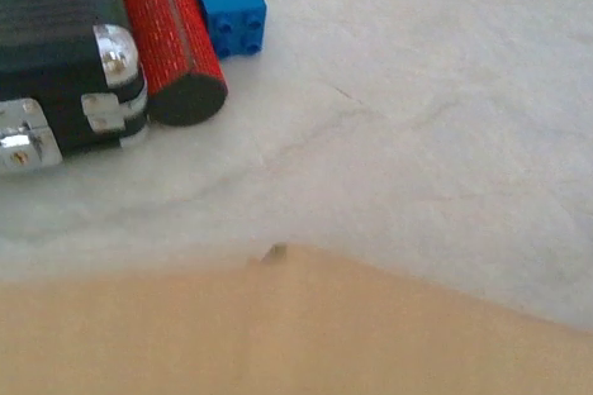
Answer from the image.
Input: Using the camera axes x forward, y right, z down, what are the x, y, z coordinates of the latch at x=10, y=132 in cm?
Output: 18.7, -11.1, -2.7
